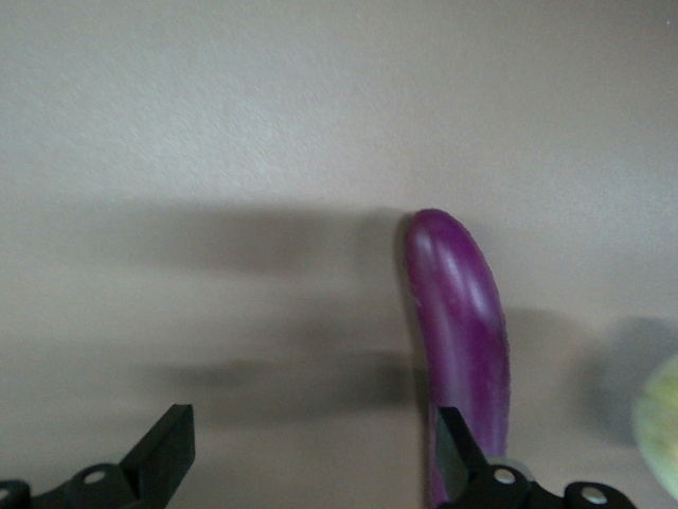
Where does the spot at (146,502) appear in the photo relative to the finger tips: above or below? The spot at (146,502) appears below the finger tips in the photo.
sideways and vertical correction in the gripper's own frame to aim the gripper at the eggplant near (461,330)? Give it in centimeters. The in-plane displacement from the gripper axis to the eggplant near (461,330) amounts to 6.3 cm to the right and 2.9 cm up.
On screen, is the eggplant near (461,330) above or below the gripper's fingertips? The eggplant near (461,330) appears above the gripper's fingertips in the image.
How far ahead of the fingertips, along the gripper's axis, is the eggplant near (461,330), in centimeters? The axial distance from the jaws to the eggplant near (461,330) is 2.0 cm.
